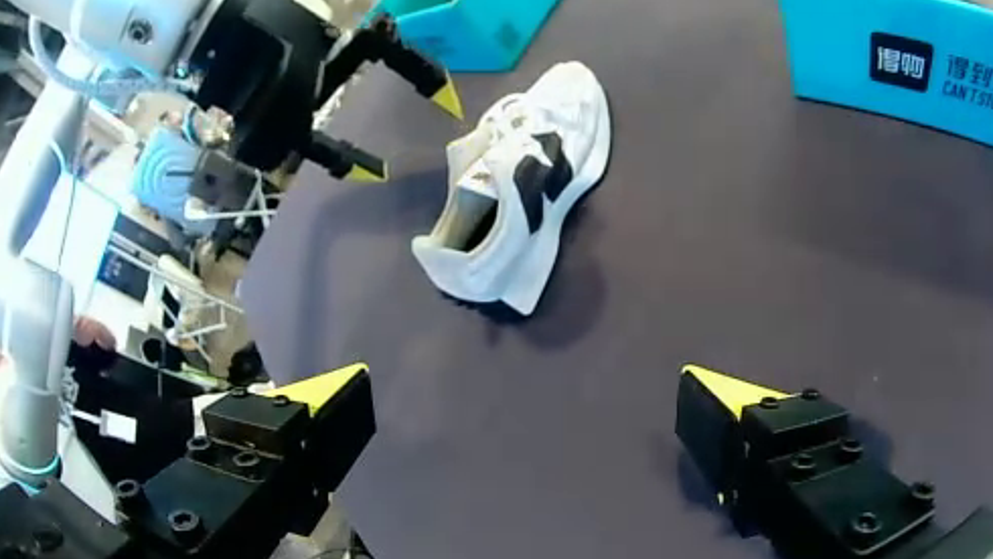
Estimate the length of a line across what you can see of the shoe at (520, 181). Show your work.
True span ≈ 12.9 cm
Edges: (451, 146), (570, 207)
Apparent span = √((570 − 451)² + (207 − 146)²) = 134 px
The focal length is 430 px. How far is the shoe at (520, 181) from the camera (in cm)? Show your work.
Depth = focal length × true span ÷ apparent span = 430 × 12.9 ÷ 134 = 41.4 cm
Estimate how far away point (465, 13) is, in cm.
52.9
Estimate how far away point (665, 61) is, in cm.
45.4
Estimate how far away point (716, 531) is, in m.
0.224
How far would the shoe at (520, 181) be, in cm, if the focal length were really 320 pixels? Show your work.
Depth = focal length × true span ÷ apparent span = 320 × 12.9 ÷ 134 = 30.8 cm
